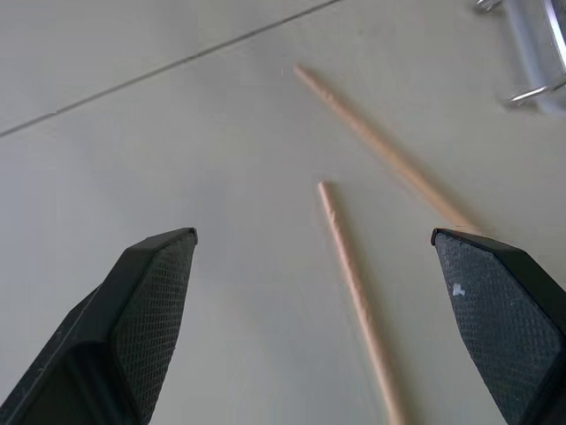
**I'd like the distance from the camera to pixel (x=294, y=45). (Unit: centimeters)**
approx. 18.1cm

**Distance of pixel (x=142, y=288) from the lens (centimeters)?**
approx. 6.7cm

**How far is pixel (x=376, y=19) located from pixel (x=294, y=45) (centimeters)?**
approx. 4.6cm

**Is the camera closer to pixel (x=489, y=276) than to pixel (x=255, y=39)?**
yes

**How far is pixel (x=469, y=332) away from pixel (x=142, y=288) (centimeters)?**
approx. 7.6cm

